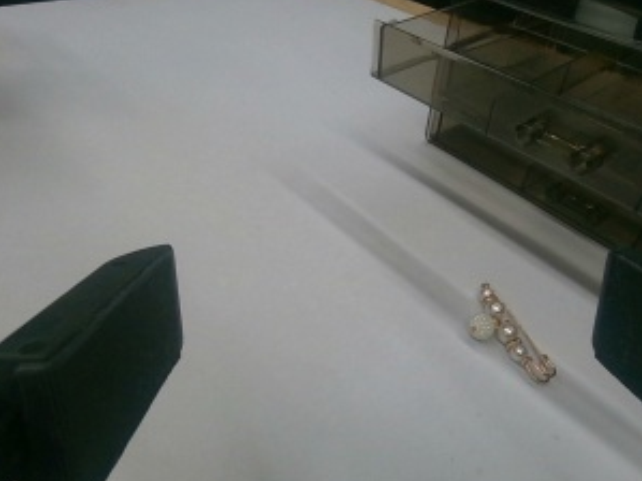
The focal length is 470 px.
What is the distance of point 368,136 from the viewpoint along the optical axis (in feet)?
1.118

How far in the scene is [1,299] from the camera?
21.8 cm

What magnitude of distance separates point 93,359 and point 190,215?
0.208 m

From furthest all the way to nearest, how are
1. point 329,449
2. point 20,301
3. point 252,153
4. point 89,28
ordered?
point 89,28
point 252,153
point 20,301
point 329,449

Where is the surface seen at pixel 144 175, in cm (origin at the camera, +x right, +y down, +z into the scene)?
(-10.9, -4.1, 29.2)

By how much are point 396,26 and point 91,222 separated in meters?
0.193

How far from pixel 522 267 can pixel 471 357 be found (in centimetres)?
7.1

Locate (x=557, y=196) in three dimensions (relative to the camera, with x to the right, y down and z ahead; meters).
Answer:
(0.140, -0.026, 0.272)

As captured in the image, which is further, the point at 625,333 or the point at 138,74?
the point at 138,74

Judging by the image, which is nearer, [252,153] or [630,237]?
[630,237]

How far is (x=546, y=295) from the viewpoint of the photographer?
234 mm

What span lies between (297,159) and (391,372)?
166mm

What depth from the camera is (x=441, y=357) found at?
20.5 centimetres

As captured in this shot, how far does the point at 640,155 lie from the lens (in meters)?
0.165

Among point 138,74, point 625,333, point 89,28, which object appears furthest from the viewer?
point 89,28

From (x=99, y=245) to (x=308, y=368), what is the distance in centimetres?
13.0

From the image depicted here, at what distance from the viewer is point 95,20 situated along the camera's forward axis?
1.592 feet

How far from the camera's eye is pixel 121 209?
267 mm

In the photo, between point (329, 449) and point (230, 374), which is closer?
point (329, 449)

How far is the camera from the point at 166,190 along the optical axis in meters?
0.282

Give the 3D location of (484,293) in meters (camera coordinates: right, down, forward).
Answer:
(0.081, 0.026, 0.229)

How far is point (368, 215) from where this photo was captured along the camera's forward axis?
0.273 metres
